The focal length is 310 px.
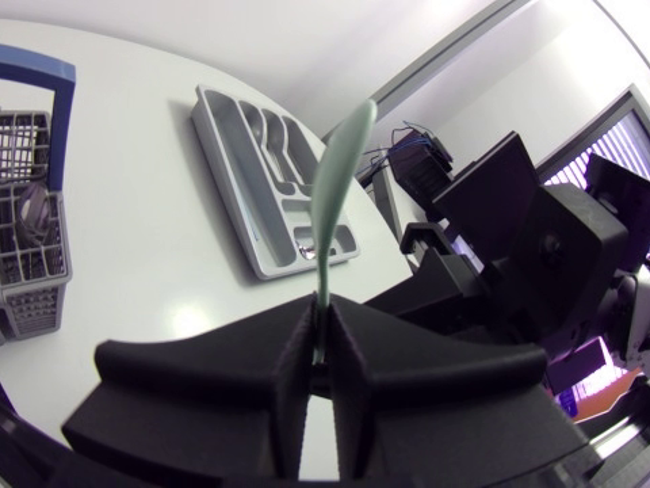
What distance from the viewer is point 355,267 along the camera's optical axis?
0.646m

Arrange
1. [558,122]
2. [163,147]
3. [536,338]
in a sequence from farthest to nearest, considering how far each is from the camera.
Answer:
[558,122], [163,147], [536,338]

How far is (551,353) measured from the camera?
0.365ft

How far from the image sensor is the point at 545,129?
1.608 m

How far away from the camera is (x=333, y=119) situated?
1.234 meters

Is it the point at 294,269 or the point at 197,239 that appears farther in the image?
the point at 294,269

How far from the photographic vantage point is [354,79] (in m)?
1.033

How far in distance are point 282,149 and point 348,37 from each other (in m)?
0.509

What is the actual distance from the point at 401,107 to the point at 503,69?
2.938 feet

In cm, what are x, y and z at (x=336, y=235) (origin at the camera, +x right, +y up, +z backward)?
(2.4, 1.8, -63.1)

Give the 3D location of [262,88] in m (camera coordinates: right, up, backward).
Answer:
(-0.197, 0.482, -0.858)

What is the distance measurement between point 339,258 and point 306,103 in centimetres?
73.7

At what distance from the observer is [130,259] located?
0.287 meters

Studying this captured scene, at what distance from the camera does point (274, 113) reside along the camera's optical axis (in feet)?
2.033

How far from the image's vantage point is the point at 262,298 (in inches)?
16.06

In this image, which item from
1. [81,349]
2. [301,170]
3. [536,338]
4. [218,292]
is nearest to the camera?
[536,338]

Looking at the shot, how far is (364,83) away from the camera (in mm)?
1081

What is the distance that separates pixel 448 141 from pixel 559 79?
3.340 feet

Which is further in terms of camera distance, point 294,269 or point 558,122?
point 558,122

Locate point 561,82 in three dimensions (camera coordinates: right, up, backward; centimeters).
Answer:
(167.1, 108.6, -144.5)

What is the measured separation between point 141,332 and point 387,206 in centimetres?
105.5

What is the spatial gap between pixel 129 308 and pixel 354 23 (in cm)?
93.1

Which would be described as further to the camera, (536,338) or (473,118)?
(473,118)
